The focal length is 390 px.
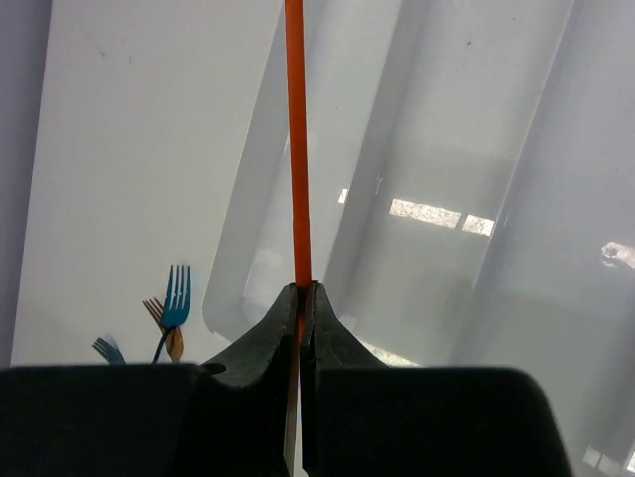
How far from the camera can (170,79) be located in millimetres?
369

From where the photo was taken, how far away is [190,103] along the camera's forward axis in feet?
1.158

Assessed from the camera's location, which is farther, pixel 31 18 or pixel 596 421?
pixel 31 18

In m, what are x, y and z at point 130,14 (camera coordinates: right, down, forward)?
(-0.196, -0.235, 0.402)

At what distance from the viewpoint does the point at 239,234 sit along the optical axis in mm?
289

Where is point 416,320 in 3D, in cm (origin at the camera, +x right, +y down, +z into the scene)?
(5.9, 4.8, 23.9)

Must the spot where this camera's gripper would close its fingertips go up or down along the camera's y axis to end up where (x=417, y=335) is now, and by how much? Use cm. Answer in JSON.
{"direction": "down", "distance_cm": 3.8}

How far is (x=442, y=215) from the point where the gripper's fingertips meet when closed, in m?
0.117

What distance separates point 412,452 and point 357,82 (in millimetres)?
263

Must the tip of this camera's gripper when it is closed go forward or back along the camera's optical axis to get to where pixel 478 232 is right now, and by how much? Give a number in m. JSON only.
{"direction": "forward", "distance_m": 0.071}

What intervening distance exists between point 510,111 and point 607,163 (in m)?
0.054

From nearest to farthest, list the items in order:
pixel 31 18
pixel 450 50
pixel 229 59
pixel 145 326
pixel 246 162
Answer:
pixel 450 50 → pixel 246 162 → pixel 229 59 → pixel 145 326 → pixel 31 18

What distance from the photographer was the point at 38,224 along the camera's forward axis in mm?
504

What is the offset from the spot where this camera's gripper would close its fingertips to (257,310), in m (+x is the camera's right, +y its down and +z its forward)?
(-0.043, 0.034, 0.154)

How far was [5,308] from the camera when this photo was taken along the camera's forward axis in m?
0.549

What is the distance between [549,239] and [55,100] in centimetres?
55.8

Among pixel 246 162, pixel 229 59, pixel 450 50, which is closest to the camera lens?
pixel 450 50

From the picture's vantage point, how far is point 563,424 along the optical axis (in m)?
0.199

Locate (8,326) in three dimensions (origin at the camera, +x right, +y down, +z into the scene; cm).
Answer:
(-44.5, 12.2, 55.5)

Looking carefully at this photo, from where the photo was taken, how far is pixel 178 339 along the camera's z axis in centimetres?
35.9

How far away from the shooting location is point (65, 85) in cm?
47.0

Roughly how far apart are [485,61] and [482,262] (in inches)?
4.43

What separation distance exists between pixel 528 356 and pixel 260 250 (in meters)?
0.190

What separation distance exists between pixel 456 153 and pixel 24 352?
1.992 ft

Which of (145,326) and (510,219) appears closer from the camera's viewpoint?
(510,219)

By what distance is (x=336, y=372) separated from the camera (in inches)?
1.34
